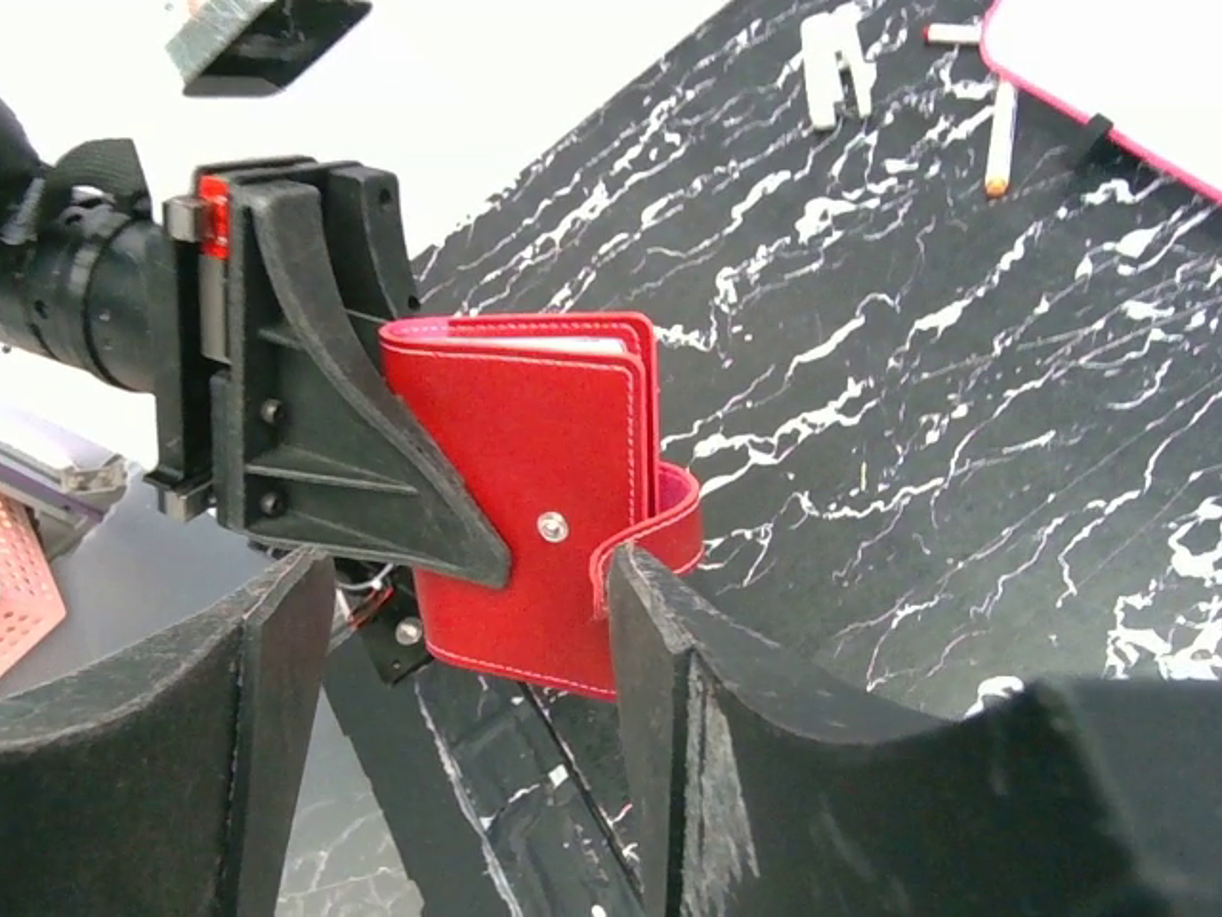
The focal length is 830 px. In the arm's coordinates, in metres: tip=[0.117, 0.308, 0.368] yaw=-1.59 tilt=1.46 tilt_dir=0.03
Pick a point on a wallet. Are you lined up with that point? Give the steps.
Wallet: at (527, 390)
Spot straight below the gripper: (800, 842)
Offset right in the picture ~ -0.002 m
Offset up in the picture ~ 0.064 m
Picture right, in the arm's axes = (cos(yaw), sin(yaw)) = (cos(-1.59), sin(-1.59)) = (-0.019, -1.000)
Picture up, in the arm's axes = (-sin(yaw), cos(yaw)) = (1.000, -0.019)
Move = offset right * picture right + offset up * picture up = -0.002 * (-0.019, -1.000) + 0.064 * (1.000, -0.019) = (0.064, 0.001) m
New position = tip + move = (0.117, 0.308) + (0.064, 0.001) = (0.181, 0.309) m
Distance to move = sqrt(0.064**2 + 0.001**2) = 0.064 m
Lined up (within 0.02 m)? 0.064 >= 0.02, so no
